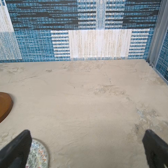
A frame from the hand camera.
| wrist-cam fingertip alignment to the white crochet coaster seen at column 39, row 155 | left: 3.1 inches, then down: 4.5 inches |
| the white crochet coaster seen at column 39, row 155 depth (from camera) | 7.5 inches |
